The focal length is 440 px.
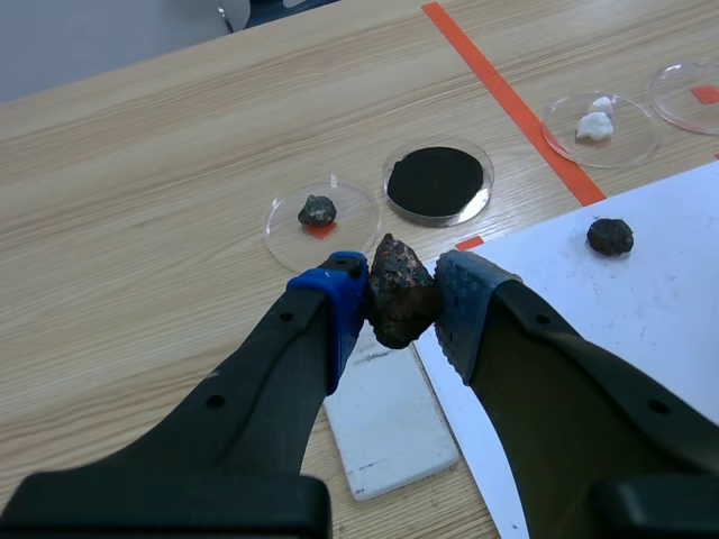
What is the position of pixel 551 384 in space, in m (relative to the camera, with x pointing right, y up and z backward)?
(0.039, -0.023, -0.092)

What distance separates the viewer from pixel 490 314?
11.6 centimetres

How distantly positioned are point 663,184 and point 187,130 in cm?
42.1

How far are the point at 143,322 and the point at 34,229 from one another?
0.17 m

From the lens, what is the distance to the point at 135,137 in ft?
1.44

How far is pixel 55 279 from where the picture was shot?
355mm

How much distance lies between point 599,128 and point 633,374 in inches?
13.21

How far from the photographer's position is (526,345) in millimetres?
100

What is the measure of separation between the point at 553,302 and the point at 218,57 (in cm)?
44.5

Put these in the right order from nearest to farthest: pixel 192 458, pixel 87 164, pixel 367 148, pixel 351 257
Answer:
pixel 192 458 < pixel 351 257 < pixel 367 148 < pixel 87 164

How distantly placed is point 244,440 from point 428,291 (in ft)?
0.26

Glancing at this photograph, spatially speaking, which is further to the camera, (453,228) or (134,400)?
(453,228)

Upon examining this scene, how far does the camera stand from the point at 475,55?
17.38 inches

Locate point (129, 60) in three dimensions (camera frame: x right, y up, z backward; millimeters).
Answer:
(-456, 425, -852)

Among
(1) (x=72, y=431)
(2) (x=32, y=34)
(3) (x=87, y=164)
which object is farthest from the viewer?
(2) (x=32, y=34)

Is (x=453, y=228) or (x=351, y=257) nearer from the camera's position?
(x=351, y=257)

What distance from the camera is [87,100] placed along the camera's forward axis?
48.5 centimetres

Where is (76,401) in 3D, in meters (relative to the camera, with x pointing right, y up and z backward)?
(-0.194, -0.084, -0.296)

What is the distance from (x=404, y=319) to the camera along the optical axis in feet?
0.45

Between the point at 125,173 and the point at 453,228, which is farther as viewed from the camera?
the point at 125,173

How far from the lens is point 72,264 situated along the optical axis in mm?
361

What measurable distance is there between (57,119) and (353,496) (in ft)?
1.63

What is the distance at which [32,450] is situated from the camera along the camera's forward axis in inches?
11.05
